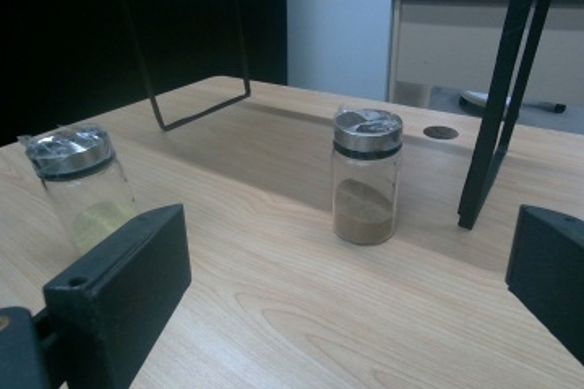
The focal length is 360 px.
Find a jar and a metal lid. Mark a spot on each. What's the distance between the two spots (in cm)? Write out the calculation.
Jar: pixel (367, 135), depth ≈ 28.8 cm
Metal lid: pixel (72, 151), depth ≈ 27.6 cm
Difference across the image ≈ 23.4 cm
Depth difference = 28.8 − 27.6 = 1.2 cm
Straight-line distance = √(difference across the image² + depth difference²) = √(23.4² + 1.2²) = 23.4 cm
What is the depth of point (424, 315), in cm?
26.1
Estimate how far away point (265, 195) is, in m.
0.42
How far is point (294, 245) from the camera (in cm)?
33.8
